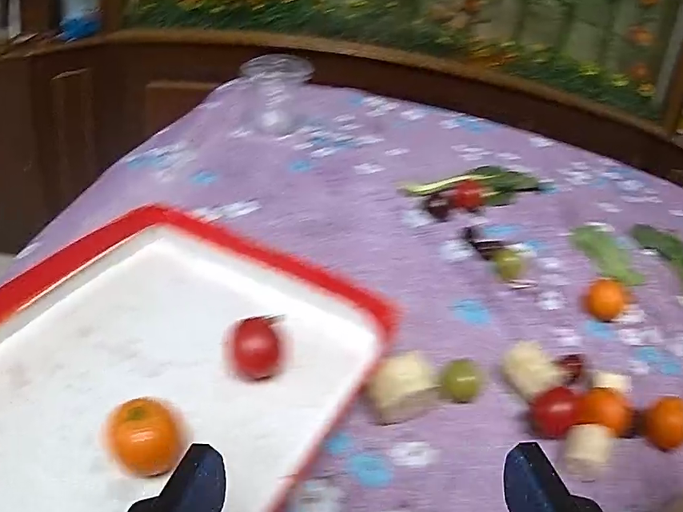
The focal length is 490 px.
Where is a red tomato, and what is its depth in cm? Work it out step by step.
Position in the image: (252, 341)
Endpoints: (255, 317), (255, 379)
Size in pixels = 379 − 317 = 62 px
Actual size ≈ 3.2 cm
Distance = focal length × actual size / size in pixels = 490 × 3.2 / 62 = 25.3 cm
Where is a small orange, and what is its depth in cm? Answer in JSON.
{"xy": [145, 438], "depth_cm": 18.6}
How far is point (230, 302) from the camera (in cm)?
30.7
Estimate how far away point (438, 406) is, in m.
0.277
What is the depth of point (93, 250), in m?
0.291
